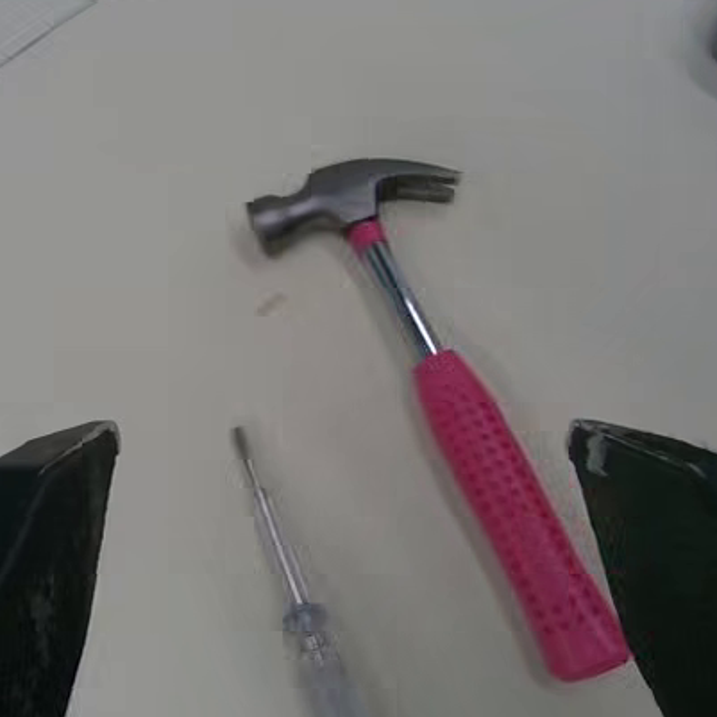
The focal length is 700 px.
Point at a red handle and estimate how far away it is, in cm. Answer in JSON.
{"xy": [574, 624], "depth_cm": 19.7}
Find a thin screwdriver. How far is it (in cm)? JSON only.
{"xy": [320, 658], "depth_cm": 20.9}
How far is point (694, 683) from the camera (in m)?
0.07
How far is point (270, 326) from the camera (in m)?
0.25
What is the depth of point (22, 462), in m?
0.08
